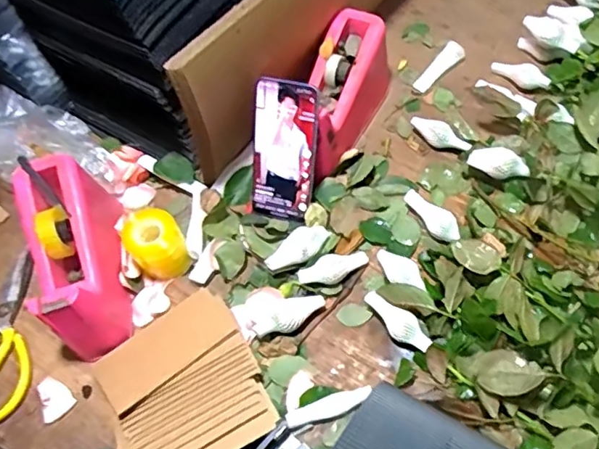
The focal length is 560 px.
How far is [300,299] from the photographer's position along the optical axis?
2.001 ft

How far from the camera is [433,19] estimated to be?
2.837 ft

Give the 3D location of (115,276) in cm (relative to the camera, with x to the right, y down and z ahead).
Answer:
(-20.1, 5.9, 64.1)

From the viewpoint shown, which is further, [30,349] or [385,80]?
[385,80]

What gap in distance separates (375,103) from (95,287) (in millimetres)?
426

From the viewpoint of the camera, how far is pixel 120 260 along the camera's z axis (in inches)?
25.96

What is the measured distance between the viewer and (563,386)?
1.689 feet

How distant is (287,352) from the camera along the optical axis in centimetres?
59.6

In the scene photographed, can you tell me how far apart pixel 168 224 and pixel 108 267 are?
0.080 m

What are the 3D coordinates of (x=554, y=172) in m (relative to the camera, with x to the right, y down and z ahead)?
(0.305, -0.062, 0.641)

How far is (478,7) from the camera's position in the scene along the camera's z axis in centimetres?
86.8

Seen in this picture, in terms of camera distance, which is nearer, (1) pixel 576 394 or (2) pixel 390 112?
(1) pixel 576 394

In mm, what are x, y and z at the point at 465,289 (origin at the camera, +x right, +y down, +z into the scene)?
(183, 72, 592)

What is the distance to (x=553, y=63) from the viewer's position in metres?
0.757

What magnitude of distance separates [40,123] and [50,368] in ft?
0.964

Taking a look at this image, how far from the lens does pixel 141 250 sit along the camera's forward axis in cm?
63.3

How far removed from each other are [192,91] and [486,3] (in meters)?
0.540

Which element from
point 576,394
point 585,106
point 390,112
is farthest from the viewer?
point 390,112

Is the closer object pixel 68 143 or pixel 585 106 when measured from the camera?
pixel 585 106

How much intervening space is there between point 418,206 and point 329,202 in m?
0.110

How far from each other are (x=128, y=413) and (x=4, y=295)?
22.6 cm

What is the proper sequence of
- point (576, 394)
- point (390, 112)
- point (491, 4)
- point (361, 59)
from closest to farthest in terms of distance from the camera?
point (576, 394), point (361, 59), point (390, 112), point (491, 4)

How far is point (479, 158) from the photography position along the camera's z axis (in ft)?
2.150
